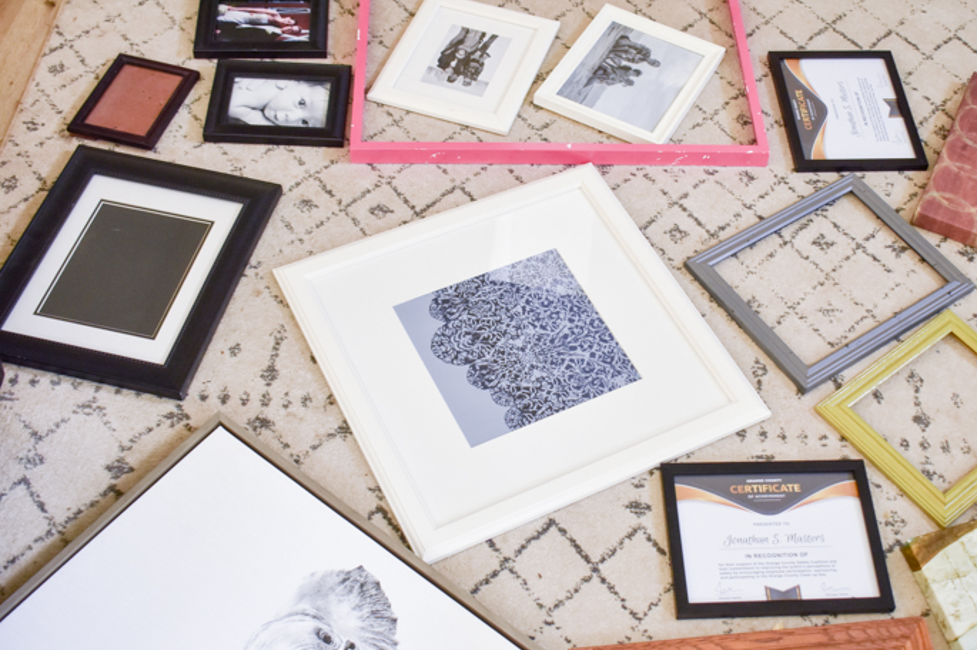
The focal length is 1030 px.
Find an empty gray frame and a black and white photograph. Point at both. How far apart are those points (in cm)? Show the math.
Empty gray frame: at (866, 339), depth ~ 174.6 cm
Black and white photograph: at (465, 63), depth ~ 197.8 cm
Gap in the image plane ~ 88.1 cm
Depth gap = 197.8 - 174.6 = 23.2 cm
Total distance = sqrt(gap in the image plane**2 + depth gap**2) = sqrt(88.1**2 + 23.2**2) = 91.1 cm
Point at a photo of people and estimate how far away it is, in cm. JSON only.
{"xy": [631, 76], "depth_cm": 199.3}
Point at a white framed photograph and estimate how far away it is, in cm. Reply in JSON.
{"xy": [515, 358], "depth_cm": 168.4}
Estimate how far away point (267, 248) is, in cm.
177.7
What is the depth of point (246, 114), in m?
1.894
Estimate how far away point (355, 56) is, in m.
1.987
